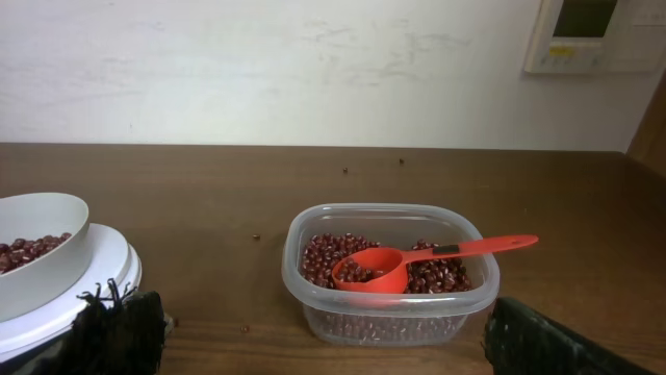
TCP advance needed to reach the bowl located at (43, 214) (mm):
191
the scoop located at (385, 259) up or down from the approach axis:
down
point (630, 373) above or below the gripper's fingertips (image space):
below
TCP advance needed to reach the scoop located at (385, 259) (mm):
158
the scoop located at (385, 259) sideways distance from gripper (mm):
45 right
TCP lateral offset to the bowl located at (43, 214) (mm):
261 left
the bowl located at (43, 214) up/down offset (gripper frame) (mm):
77 down
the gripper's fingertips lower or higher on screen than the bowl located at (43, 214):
lower
